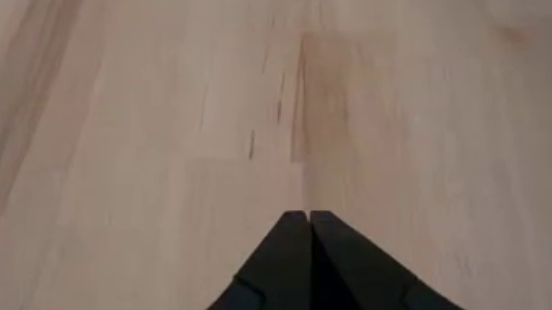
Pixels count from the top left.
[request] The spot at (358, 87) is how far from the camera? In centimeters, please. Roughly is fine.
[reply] Maybe 23 cm.
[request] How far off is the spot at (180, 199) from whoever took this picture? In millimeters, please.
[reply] Approximately 202 mm.
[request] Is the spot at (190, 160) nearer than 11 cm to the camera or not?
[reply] No
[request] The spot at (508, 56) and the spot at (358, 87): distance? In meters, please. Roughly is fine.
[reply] Estimated: 0.07 m.
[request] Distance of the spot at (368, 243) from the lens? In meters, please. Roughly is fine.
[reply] Approximately 0.09 m.
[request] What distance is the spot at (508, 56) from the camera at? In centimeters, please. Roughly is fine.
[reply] It's about 25 cm away.
